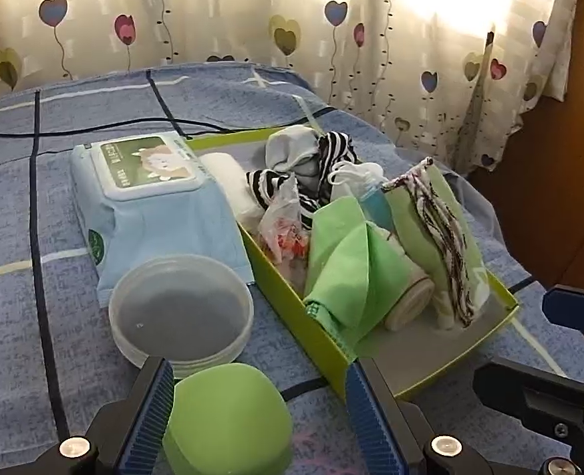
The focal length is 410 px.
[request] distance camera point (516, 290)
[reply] about 33.2 cm
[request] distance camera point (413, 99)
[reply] about 84.1 cm
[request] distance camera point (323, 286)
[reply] about 23.2 cm
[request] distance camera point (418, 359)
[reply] about 25.7 cm
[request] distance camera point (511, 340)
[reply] about 28.6 cm
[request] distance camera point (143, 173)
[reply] about 24.6 cm
